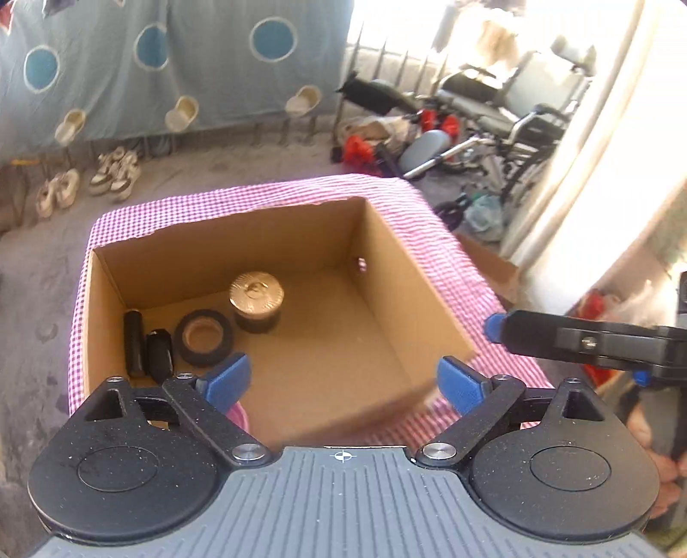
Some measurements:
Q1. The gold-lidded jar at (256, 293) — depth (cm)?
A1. It's 31.8 cm away.

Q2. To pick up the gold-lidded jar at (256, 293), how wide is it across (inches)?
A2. I'd say 2.0 in.

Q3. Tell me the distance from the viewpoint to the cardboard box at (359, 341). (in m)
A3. The camera is 0.356 m from the cardboard box at (359, 341).

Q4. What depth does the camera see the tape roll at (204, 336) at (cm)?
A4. The depth is 31.1 cm.

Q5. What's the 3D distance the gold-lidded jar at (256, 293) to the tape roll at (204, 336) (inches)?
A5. Estimated: 2.9 in.

